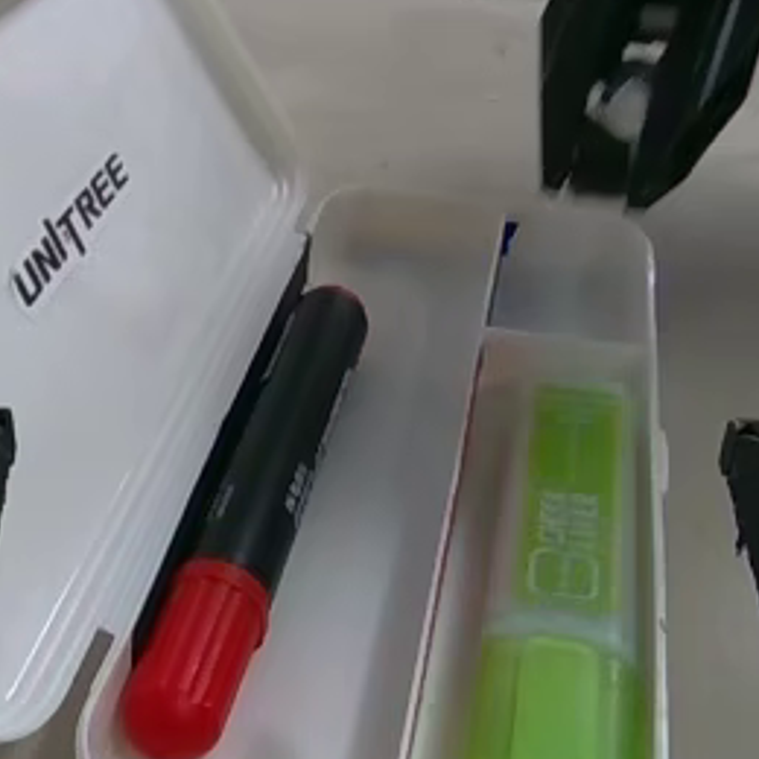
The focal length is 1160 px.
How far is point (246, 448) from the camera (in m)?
0.218
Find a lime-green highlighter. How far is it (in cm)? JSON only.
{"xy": [559, 757], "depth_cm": 16.4}
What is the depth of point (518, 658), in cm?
17.9
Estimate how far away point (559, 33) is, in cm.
25.1
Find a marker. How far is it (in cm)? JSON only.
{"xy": [214, 623], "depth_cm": 18.6}
